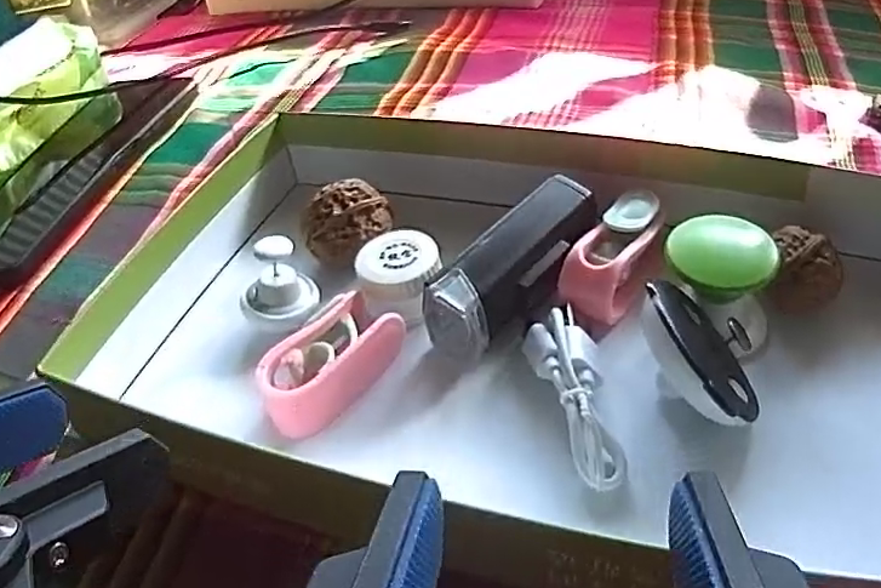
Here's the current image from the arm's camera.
Q: If y counts upward from the bottom of the image, does max(y of the clip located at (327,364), y of the green lid) equal the y of the clip?
A: no
Q: Suppose the image is rotated so its left edge becomes the top edge. Would the green lid be above or below the clip?
A: below
Q: If the photo is flipped horizontally, on which side of the green lid would the clip appear: left or right?
A: right
Q: If a level laser beam moves downward across the image from its top, which of the clip or the walnut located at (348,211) does it cross first?
A: the walnut
